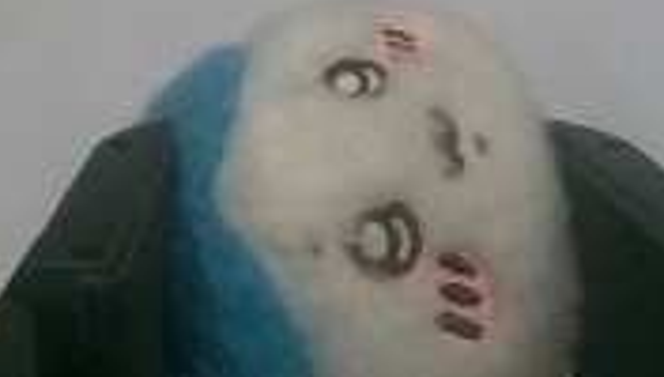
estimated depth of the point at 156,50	0.178 m.
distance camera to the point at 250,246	0.080 m.
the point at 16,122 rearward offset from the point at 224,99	0.077 m.
